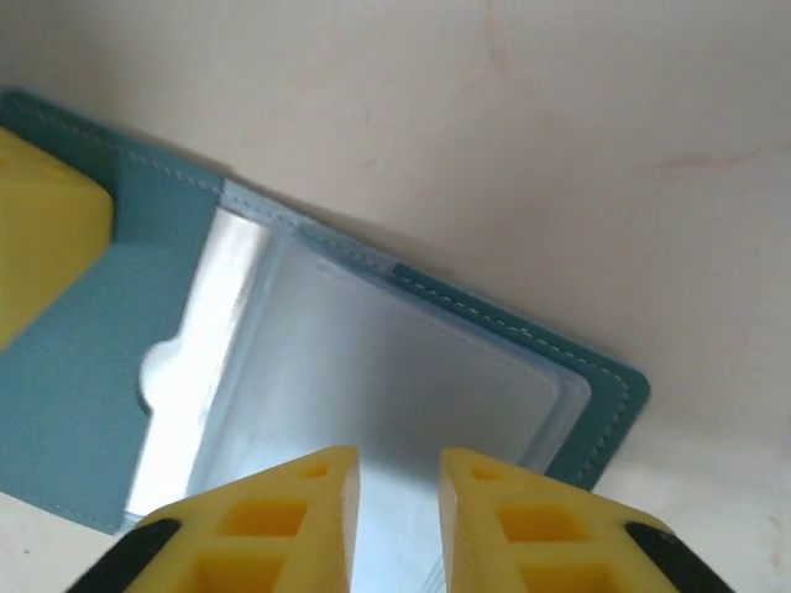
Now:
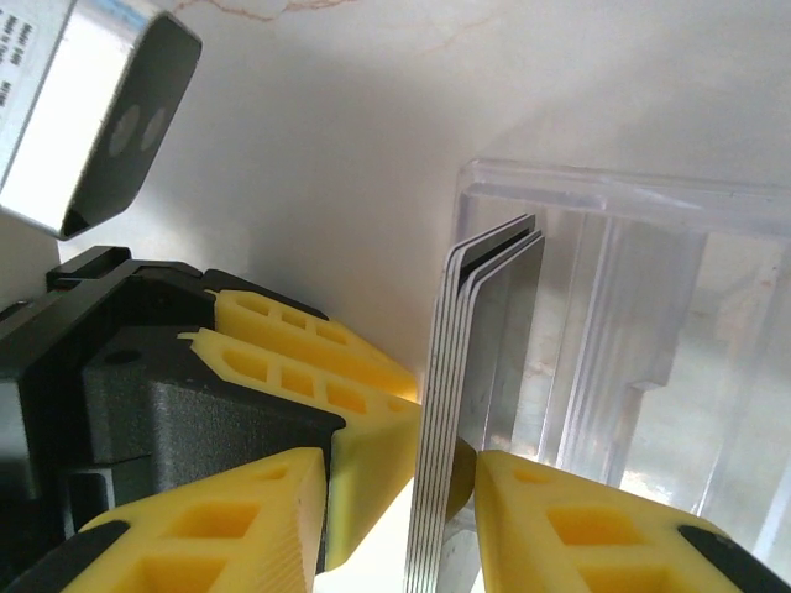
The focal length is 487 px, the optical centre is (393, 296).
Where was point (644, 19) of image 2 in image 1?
out of view
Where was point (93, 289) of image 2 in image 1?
out of view
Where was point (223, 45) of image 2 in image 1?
out of view
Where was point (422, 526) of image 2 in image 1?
out of view
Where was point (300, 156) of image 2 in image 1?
out of view
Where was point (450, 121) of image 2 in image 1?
out of view
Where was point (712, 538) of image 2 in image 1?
on the gripper
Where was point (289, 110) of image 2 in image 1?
out of view
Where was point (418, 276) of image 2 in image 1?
out of view
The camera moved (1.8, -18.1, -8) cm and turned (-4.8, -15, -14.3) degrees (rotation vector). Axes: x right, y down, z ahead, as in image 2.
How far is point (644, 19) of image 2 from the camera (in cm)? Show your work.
Match in image 1: out of view, so can't triangulate
Estimated depth ≈ 9.8 cm
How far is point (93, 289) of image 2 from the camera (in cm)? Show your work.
Match in image 1: out of view, so can't triangulate
Estimated depth ≈ 10.8 cm
